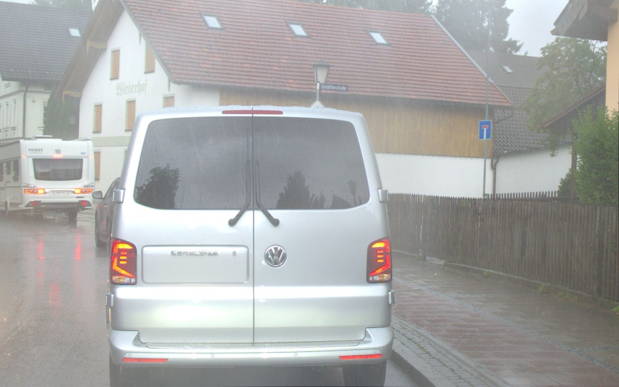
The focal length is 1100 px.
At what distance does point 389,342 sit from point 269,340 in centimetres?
72

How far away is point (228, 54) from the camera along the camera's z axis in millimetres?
42996

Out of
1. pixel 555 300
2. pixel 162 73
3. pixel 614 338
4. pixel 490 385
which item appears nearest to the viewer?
pixel 490 385

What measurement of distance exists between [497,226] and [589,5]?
4.24 meters

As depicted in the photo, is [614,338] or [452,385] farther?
[614,338]

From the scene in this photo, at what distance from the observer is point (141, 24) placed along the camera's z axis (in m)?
46.5

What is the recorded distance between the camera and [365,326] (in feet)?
21.8

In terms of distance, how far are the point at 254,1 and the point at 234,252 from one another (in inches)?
1654

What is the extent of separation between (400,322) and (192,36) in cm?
3767

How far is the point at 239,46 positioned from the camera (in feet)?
144

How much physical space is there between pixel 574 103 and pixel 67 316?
32.4 m

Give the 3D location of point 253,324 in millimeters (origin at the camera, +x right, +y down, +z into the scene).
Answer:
(-325, 805, 6615)

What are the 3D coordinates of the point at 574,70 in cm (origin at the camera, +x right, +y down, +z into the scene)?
(912, -404, 3782)

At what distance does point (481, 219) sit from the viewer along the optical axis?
16.2 meters

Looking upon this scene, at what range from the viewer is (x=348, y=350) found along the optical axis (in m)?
6.66

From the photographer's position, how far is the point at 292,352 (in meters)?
6.63

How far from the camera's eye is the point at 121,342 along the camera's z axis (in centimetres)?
655

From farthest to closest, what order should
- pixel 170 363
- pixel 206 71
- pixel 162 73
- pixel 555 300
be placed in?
pixel 162 73
pixel 206 71
pixel 555 300
pixel 170 363

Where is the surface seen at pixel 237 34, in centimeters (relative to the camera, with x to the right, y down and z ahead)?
(-285, -622, 4470)

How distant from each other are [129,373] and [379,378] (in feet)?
4.88

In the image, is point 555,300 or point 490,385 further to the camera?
point 555,300

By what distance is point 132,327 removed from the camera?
21.7 feet

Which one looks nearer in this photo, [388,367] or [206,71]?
[388,367]
